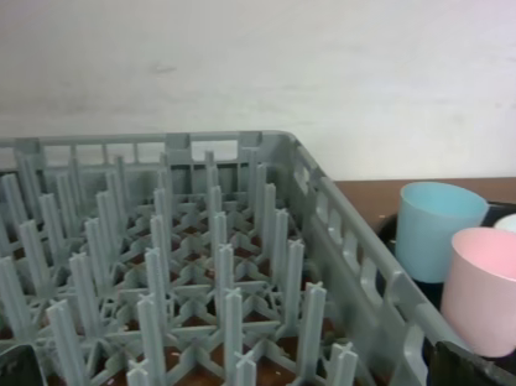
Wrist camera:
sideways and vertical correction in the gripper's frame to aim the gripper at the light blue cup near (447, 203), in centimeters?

To center the light blue cup near (447, 203) on the tool axis, the gripper moves 20.6 cm right and 8.4 cm down.

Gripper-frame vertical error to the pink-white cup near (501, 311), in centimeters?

The TCP, moving up or down in the end effector's frame to center on the pink-white cup near (501, 311), needs to go 10.7 cm down.

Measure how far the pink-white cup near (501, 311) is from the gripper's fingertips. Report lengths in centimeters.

From the end effector fingertips to the pink-white cup near (501, 311) it is 26.5 cm.

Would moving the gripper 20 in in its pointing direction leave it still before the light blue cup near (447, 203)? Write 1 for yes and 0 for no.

0

